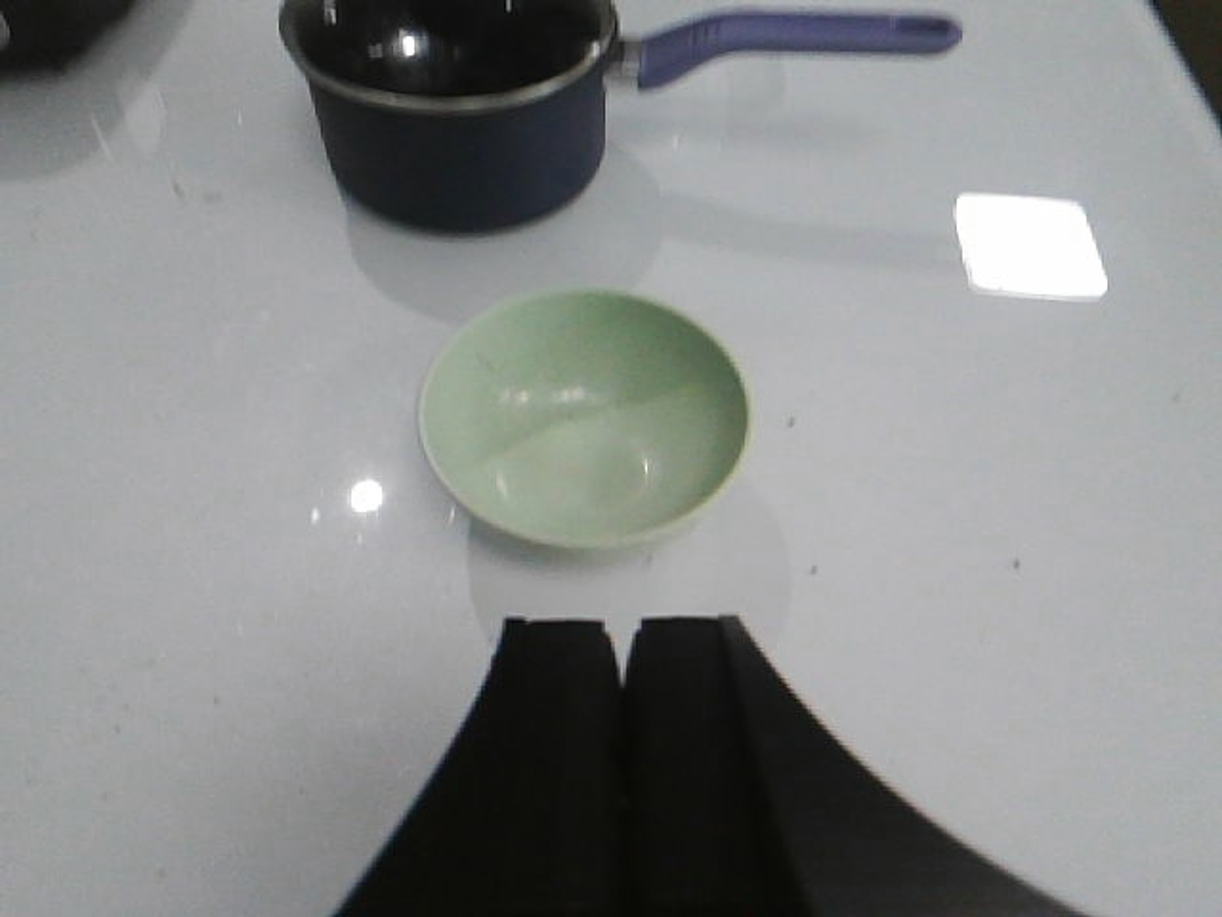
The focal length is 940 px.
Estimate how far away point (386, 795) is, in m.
0.344
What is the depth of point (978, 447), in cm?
44.6
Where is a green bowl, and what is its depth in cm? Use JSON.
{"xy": [583, 411], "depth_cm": 45.1}
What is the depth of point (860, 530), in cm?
41.8
